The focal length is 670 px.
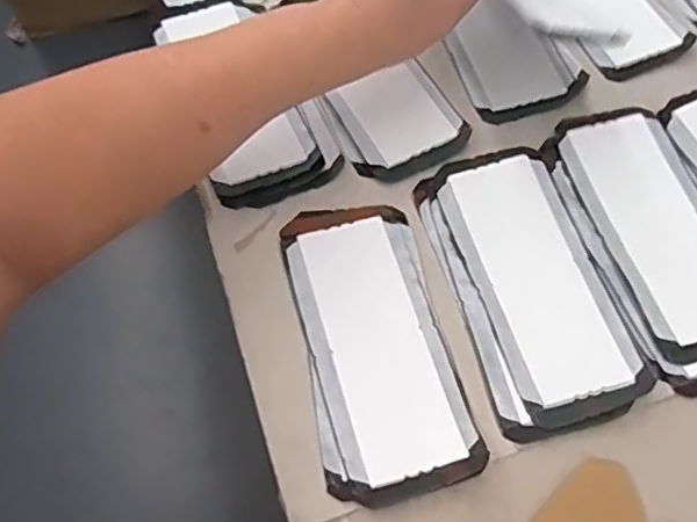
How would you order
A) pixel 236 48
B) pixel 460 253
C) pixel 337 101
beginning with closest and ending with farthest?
1. pixel 236 48
2. pixel 460 253
3. pixel 337 101

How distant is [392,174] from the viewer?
423mm

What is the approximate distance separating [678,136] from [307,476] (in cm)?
31.2

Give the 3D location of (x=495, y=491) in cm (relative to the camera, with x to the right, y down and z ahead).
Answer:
(7.4, 11.7, 33.8)

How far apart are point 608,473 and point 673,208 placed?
17.0 centimetres

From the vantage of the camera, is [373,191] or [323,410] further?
[373,191]

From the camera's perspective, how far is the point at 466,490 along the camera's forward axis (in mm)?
339

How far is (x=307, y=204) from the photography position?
0.409 metres

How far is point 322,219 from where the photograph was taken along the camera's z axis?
0.401 meters

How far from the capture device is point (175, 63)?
31.6cm

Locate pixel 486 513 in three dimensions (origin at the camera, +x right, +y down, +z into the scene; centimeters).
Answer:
(6.9, 12.6, 33.4)

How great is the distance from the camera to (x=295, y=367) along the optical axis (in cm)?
36.2

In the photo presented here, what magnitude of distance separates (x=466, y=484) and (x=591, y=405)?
0.253 feet

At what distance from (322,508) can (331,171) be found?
0.204 m

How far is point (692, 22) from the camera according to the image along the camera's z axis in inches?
18.82

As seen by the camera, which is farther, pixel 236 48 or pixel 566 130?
pixel 566 130

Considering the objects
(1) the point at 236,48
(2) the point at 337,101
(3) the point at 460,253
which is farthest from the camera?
(2) the point at 337,101

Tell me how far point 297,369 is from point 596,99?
0.264 metres

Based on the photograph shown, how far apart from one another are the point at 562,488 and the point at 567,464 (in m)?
0.013

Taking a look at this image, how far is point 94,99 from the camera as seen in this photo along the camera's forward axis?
0.976ft

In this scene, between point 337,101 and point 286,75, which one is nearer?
point 286,75

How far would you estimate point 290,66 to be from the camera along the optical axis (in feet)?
1.141

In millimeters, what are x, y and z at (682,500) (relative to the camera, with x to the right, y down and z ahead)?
(167, 120, 333)
